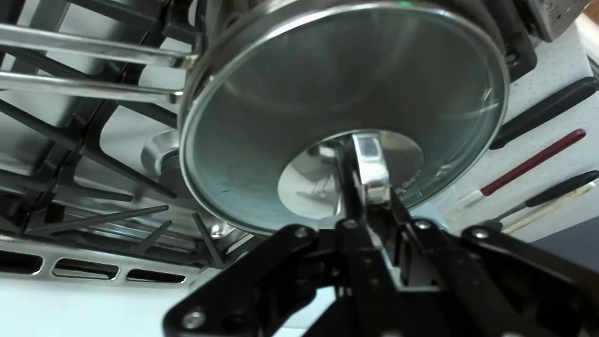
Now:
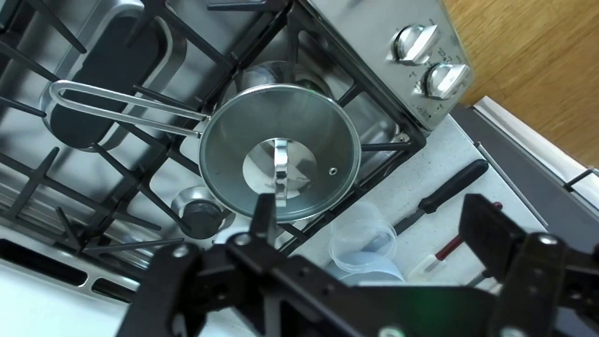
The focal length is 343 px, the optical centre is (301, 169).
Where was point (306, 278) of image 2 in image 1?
on the gripper
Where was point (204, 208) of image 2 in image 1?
hidden
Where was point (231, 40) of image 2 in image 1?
out of view
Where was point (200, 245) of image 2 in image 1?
[191, 206]
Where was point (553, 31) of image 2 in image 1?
out of view
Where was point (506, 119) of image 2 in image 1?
out of view
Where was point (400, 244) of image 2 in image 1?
hidden
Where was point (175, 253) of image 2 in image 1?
on the gripper
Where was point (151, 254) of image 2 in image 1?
[127, 217]
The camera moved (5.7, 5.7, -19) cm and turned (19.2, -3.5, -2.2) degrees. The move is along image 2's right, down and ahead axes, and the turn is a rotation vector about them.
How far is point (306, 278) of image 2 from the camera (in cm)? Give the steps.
Match in image 1: it moves with the camera, so can't triangulate
Estimated depth ≈ 9.1 cm
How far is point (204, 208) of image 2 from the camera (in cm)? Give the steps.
Match in image 1: hidden, so can't triangulate
Estimated depth ≈ 59.1 cm
